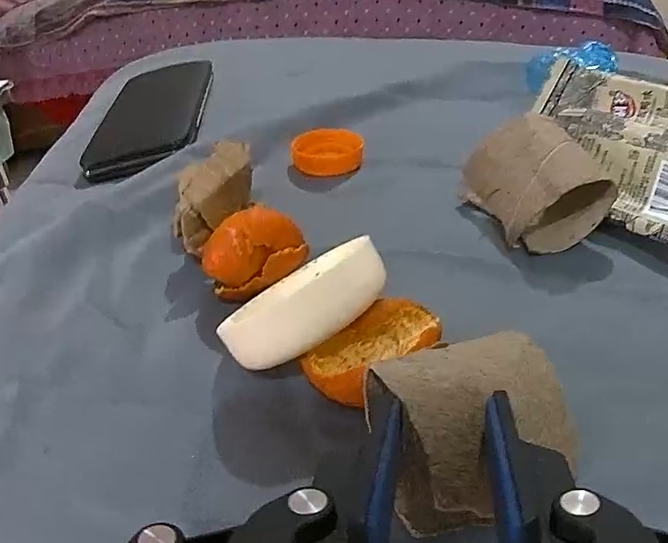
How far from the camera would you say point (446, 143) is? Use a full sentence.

The distance between the lens and point (446, 143) is 0.287 m.

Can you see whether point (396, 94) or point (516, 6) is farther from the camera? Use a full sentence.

Between point (396, 94) and point (516, 6), the greater distance from the camera belongs to point (516, 6).

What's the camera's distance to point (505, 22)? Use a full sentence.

The distance between the camera and point (505, 22) comes out to 1.036 m.

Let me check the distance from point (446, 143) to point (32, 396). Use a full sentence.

In the real scene, point (446, 143) and point (32, 396) are separated by 0.257 m, point to point.

